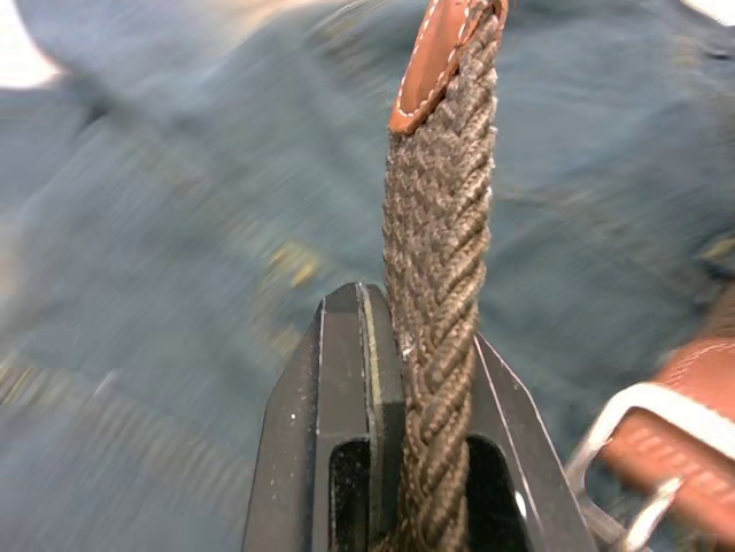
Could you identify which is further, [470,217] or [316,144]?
[316,144]

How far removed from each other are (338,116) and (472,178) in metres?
0.163

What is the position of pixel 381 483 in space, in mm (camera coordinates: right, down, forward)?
(2, 28, 60)

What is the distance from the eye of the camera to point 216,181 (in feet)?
0.712

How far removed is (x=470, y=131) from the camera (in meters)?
0.066

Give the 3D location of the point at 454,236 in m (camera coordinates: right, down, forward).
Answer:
(0.012, -0.005, 0.063)

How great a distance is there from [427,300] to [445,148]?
24 mm

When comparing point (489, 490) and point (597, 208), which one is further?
point (597, 208)

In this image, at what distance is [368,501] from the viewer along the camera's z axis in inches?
2.34

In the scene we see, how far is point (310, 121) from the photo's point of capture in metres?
0.216

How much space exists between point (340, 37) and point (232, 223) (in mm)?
104

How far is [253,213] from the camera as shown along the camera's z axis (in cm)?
21.1

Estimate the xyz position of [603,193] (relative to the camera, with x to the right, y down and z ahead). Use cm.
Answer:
(10.5, -3.6, 19.9)

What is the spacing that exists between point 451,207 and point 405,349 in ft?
0.070

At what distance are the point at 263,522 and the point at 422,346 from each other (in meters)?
0.029

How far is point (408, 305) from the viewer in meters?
0.068

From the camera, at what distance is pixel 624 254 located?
18.7cm

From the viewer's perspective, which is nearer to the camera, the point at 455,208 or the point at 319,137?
the point at 455,208

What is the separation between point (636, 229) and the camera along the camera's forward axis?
19.1 cm

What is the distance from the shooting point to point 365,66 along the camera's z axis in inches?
8.43

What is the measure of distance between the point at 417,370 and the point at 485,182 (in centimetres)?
2.8
